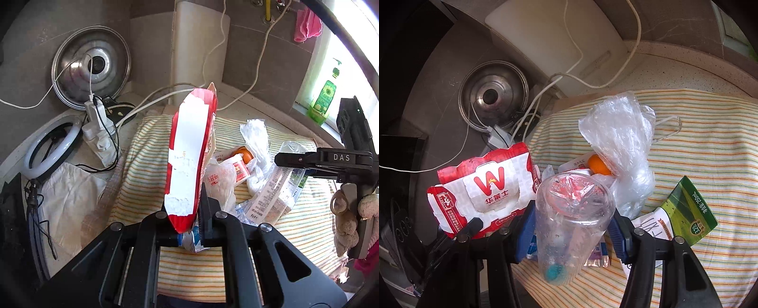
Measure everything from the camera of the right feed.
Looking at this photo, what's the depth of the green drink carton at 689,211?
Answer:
Approx. 9.9 centimeters.
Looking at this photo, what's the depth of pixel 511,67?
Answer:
Approx. 45.6 centimeters.
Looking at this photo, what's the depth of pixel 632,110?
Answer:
Approx. 15.3 centimeters.
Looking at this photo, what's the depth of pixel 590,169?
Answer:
Approx. 20.2 centimeters.
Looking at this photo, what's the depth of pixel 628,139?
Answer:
Approx. 16.0 centimeters.
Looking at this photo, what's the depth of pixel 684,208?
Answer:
Approx. 10.4 centimeters.
